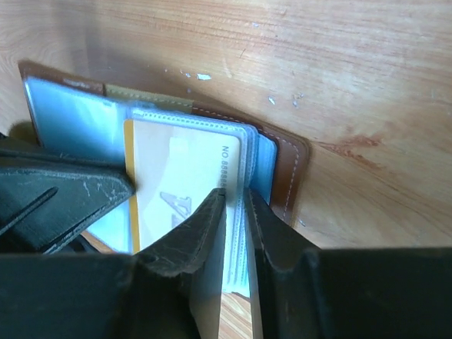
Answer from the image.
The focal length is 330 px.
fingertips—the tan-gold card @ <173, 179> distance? 2.6 cm.
